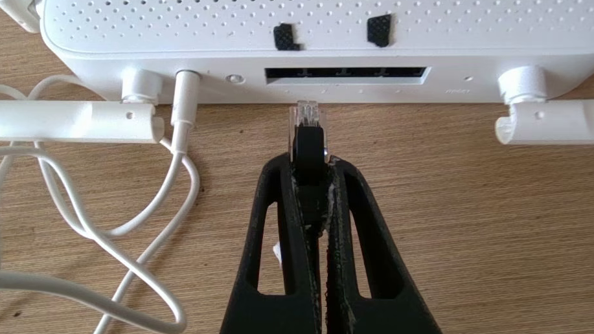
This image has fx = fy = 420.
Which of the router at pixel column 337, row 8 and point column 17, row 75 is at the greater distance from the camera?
Seen from the camera, of the router at pixel column 337, row 8 and point column 17, row 75 the further one is point column 17, row 75.
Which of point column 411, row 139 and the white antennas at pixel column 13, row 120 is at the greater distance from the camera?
Seen from the camera, of point column 411, row 139 and the white antennas at pixel column 13, row 120 the further one is point column 411, row 139.
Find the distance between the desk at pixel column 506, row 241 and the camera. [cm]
The desk at pixel column 506, row 241 appears at a camera distance of 15 centimetres.
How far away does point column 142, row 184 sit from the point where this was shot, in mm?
The estimated depth of point column 142, row 184 from the camera is 160 millimetres.
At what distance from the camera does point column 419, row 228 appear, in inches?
The estimated depth of point column 419, row 228 from the camera is 6 inches.
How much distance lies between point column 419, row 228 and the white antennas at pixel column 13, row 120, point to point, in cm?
As the crow flies, point column 419, row 228 to the white antennas at pixel column 13, row 120 is 15 centimetres.
